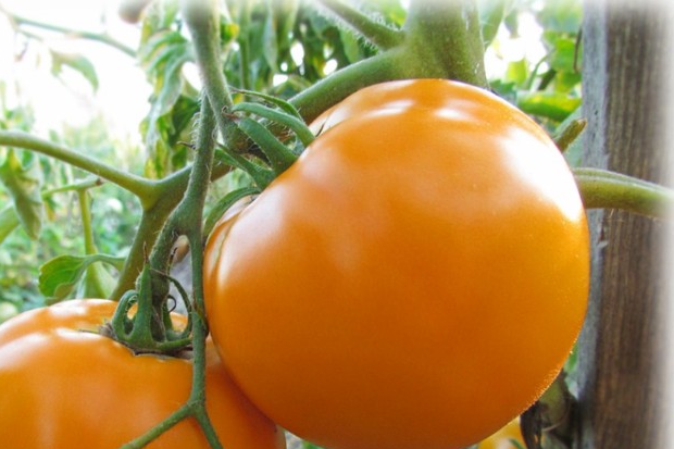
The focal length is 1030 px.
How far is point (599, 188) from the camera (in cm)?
23.6
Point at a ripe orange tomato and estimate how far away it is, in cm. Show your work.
Location: (406, 275)
Endpoints: (259, 406), (549, 141)
Size in pixels = √((549 − 259)² + (406 − 141)²) = 393 px
Actual size ≈ 7.5 cm
Depth = focal length × actual size / size in pixels = 1030 × 7.5 / 393 = 19.7 cm
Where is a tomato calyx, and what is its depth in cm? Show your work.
Location: (150, 319)
Endpoints: (137, 278), (163, 353)
Size in pixels = √((163 − 137)² + (353 − 278)²) = 79 px
Actual size ≈ 1.8 cm
Depth = focal length × actual size / size in pixels = 1030 × 1.8 / 79 = 23.5 cm
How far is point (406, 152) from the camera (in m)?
0.20
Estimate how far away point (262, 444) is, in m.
0.22
